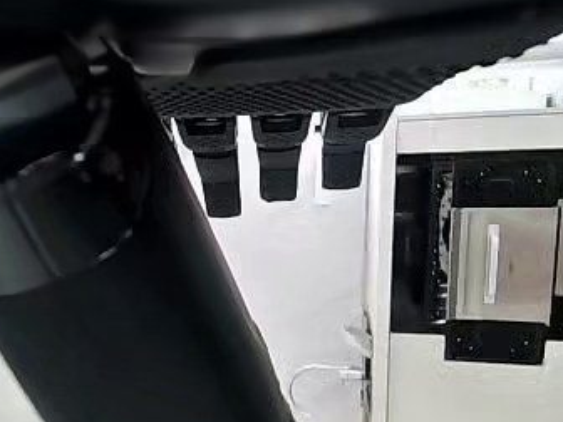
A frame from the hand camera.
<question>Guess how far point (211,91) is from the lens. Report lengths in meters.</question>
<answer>Approximately 0.077 m.</answer>
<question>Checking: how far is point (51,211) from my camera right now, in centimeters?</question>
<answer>Approximately 5.8 cm.</answer>
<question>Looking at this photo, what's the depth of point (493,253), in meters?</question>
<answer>Approximately 1.425 m.</answer>
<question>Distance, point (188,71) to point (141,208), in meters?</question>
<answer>Approximately 0.019 m.</answer>
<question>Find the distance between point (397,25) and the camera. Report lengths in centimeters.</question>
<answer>Approximately 6.1 cm.</answer>
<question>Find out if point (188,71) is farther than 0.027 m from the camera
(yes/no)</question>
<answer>Yes.</answer>
